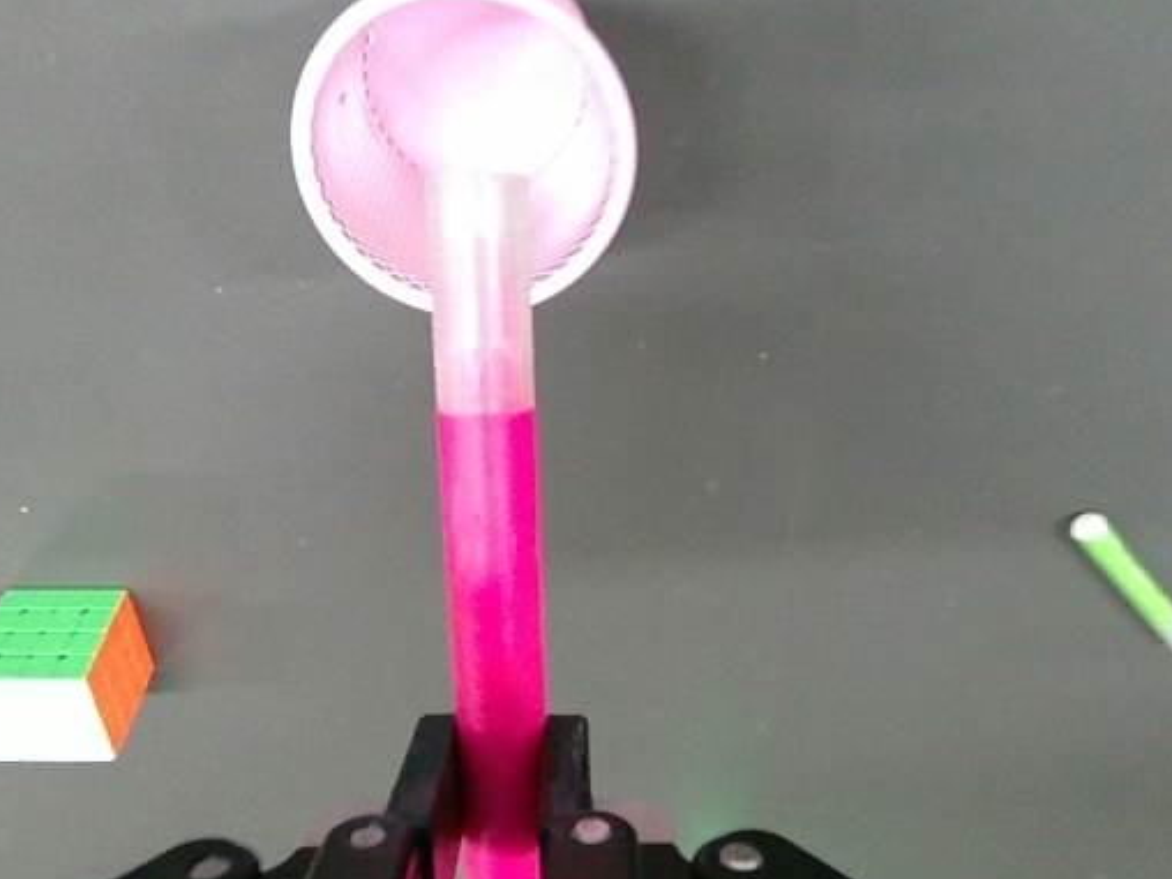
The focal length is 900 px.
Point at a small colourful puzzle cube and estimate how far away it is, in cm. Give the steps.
Location: (49, 684)
Edges: (51, 589), (51, 760)
Size in pixels = 760 - 589 = 171 px
Physical size ~ 8.2 cm
Depth = focal length * physical size / size in pixels = 900 * 8.2 / 171 = 43.2 cm
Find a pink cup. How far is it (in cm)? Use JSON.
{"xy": [469, 68], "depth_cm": 30.9}
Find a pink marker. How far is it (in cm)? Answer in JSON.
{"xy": [464, 125], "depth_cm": 32.2}
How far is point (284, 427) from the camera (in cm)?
39.6
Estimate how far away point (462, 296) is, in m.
0.135
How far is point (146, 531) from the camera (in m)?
0.427
